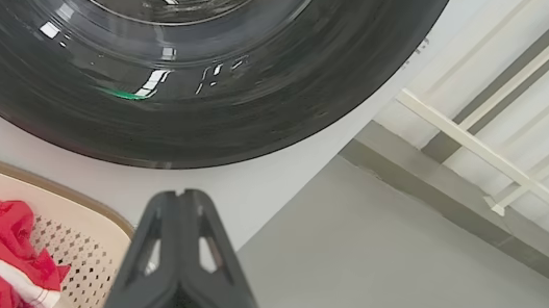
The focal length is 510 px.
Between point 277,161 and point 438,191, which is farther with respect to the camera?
point 438,191

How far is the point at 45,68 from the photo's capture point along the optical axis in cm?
43.5

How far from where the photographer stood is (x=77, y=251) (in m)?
0.591

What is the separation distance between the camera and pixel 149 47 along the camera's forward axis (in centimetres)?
49.5

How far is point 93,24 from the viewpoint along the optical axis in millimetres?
475

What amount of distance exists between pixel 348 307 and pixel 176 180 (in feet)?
2.021

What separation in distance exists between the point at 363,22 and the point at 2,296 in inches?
15.32

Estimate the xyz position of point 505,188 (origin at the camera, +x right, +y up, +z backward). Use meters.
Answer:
(0.856, -0.134, -2.033)

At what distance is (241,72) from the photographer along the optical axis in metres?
0.476

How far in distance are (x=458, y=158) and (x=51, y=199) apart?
5.847 feet

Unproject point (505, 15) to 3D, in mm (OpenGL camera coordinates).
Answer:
(681, 412, -1612)

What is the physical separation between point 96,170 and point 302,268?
0.583 m

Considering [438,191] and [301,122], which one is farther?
[438,191]

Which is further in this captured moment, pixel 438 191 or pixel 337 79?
pixel 438 191

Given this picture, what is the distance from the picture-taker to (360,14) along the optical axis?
17.52 inches

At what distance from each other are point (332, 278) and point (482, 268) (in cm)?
83.1

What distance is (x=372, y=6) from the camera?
44.1 cm

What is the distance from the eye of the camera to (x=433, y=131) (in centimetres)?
198.9

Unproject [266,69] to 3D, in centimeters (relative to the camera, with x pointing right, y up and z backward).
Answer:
(-0.8, 7.7, -47.2)

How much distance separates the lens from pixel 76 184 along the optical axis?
56.0 centimetres

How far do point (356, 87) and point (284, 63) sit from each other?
0.224 feet
